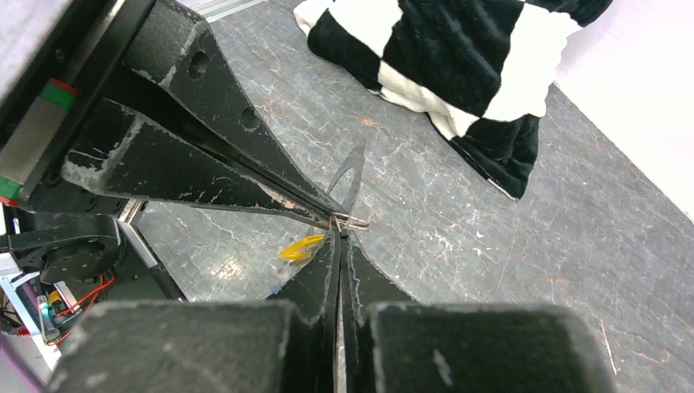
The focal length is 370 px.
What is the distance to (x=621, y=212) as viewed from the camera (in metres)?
0.59

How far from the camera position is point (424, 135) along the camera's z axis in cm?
55.8

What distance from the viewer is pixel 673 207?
626 mm

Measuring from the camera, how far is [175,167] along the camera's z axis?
0.338ft

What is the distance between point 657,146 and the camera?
63.2cm

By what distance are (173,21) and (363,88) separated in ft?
1.64

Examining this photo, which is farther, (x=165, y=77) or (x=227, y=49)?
(x=227, y=49)

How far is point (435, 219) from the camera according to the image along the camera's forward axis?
51.0 centimetres

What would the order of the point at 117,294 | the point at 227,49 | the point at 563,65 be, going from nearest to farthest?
1. the point at 117,294
2. the point at 227,49
3. the point at 563,65

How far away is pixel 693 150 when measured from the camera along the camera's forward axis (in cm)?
59.7

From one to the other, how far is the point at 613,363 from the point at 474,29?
480 mm

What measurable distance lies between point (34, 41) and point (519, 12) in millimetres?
483

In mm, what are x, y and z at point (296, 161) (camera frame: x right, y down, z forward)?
(-68, -48, 493)

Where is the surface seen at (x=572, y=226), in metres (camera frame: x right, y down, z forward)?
(0.348, 0.047, 0.560)

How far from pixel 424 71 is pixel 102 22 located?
0.43 meters

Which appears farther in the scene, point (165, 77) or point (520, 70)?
point (520, 70)

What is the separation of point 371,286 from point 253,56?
1.722 ft

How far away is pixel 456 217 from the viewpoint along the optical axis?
51.8 cm

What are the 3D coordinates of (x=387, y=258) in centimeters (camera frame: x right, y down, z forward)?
(5.3, 8.1, 47.2)

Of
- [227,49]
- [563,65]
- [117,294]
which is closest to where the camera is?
[117,294]

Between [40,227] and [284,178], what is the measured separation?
0.24 meters

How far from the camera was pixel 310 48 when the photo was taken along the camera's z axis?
22.10 inches
